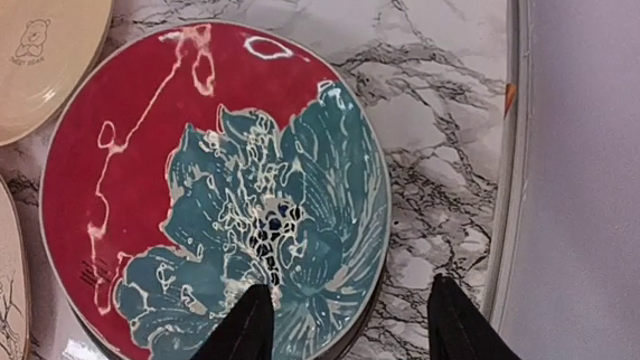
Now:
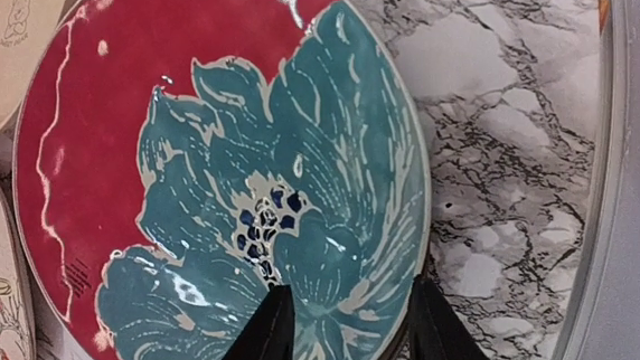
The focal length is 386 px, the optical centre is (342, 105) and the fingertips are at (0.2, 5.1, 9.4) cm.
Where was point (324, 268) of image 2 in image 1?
[315, 260]
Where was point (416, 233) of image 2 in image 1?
[382, 231]
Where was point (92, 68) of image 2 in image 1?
[130, 102]
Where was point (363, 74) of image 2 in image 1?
[349, 130]
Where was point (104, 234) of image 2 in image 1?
[128, 236]
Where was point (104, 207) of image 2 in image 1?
[131, 214]
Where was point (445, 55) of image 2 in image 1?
[397, 121]
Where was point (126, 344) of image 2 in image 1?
[141, 330]
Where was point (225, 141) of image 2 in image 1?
[245, 168]
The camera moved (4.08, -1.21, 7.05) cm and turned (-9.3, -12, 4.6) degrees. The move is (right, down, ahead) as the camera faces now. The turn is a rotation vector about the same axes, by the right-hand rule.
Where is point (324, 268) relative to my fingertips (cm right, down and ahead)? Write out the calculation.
In image 1: (315, 260)
Lens distortion: small
Corrected for the turn = (315, 260) rotated by (9.3, 12, -4.6) degrees = (405, 191)
Parallax in x = 405 - 324 = 81 px
Pixels from centre = 405 - 342 = 63 px
Depth = (focal length · move right - pixels from centre · move ahead) / parallax = (386 · 4.08 - 63 · 7.05) / 81 = (1574.88 - 444.15) / 81 = 1130.73 / 81 = 14.0 cm
Right of the camera ≈ -0.7 cm
Down from the camera ≈ 6.3 cm
From the fingertips = (right, down, depth) - fingertips = (-0.7, 6.3, 14.0) - (0.2, 5.1, 9.4) = (-0.9, 1.2, 4.6) cm
Between the fingers? no
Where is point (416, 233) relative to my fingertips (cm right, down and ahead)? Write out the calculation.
In image 1: (382, 231)
Lens distortion: small
Corrected for the turn = (382, 231) rotated by (9.3, 12, -4.6) degrees = (471, 162)
Parallax in y = 162 - 233 = -71 px
Pixels from centre = 162 - 105 = 57 px
Depth = (focal length · move down - pixels from centre · move ahead) / parallax = (386 · (-1.21) - 57 · 7.05) / (-71) = (-467.06 - 401.85) / (-71) = -868.91 / (-71) = 12.2 cm
Right of the camera ≈ 2.5 cm
Down from the camera ≈ 4.2 cm
From the fingertips = (right, down, depth) - fingertips = (2.5, 4.2, 12.2) - (0.2, 5.1, 9.4) = (2.3, -0.9, 2.8) cm
Between the fingers? no
